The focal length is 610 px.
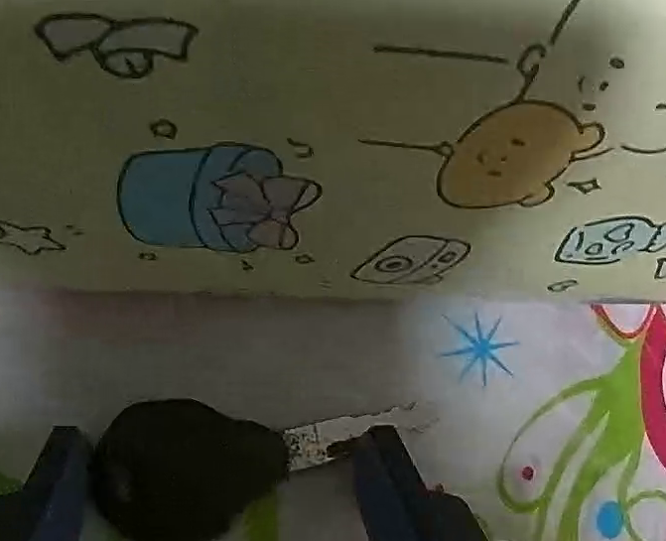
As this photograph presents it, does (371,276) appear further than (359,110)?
Yes

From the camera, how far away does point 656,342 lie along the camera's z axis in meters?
0.15

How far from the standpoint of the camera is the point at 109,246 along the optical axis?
9.9cm

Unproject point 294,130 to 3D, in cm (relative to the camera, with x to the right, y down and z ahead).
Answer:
(-0.4, -1.7, 7.1)

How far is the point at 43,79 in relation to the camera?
0.06m

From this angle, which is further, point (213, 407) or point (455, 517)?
point (213, 407)

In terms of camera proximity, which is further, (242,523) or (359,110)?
(242,523)

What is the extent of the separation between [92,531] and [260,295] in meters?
0.06

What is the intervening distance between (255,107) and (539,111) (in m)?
0.03

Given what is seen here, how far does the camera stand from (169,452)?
0.11 metres

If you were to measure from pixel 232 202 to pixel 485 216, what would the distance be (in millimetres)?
39

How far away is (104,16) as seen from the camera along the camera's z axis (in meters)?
0.05

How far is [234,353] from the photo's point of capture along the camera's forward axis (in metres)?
0.13

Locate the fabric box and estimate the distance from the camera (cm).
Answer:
(228,105), 6.7 cm

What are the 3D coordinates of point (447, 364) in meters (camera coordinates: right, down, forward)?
(0.027, 0.021, 0.138)

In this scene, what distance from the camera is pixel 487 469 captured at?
0.427 feet

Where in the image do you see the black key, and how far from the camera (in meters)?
(189,482), 0.113 meters

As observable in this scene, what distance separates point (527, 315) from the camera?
14.6 centimetres

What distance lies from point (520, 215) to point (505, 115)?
2.7 centimetres
